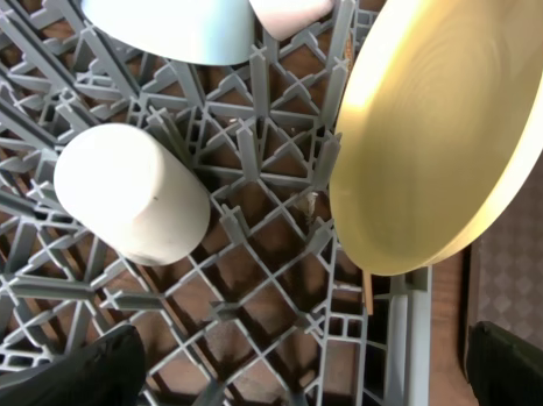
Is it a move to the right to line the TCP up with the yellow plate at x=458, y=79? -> yes
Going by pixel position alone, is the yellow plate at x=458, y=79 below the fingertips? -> no
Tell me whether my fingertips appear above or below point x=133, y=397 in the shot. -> above
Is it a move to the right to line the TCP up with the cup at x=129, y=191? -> no
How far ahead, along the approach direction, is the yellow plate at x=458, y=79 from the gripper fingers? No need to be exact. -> about 0.14 m
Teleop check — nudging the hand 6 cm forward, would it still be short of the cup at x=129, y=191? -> yes
